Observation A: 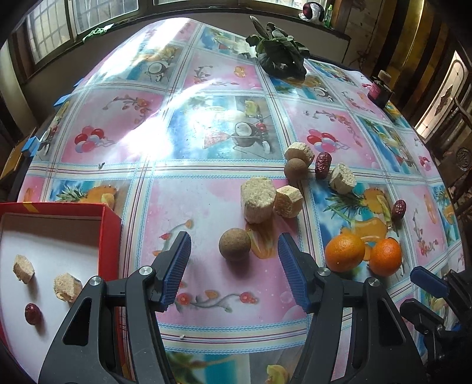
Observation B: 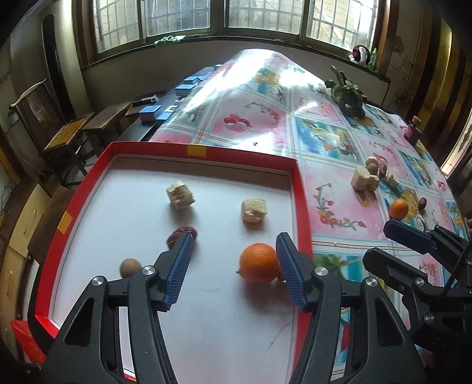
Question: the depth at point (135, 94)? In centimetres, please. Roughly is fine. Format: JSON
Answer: {"value_cm": 125}

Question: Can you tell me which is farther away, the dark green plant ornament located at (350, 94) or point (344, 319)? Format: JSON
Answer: {"value": "dark green plant ornament located at (350, 94)"}

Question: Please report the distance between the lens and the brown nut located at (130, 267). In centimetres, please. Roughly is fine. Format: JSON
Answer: {"value_cm": 12}

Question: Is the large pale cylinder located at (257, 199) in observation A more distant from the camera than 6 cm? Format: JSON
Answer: {"value": true}

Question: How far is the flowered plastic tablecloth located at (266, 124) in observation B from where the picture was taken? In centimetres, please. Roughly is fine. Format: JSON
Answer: {"value_cm": 32}

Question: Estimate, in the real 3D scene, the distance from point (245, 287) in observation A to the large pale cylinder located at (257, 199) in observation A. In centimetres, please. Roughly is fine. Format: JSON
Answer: {"value_cm": 6}

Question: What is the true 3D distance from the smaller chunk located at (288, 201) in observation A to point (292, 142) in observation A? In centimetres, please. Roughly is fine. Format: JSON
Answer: {"value_cm": 9}

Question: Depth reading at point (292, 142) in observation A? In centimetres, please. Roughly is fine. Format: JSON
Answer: {"value_cm": 19}

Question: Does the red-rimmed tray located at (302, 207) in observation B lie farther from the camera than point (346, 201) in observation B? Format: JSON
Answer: {"value": false}

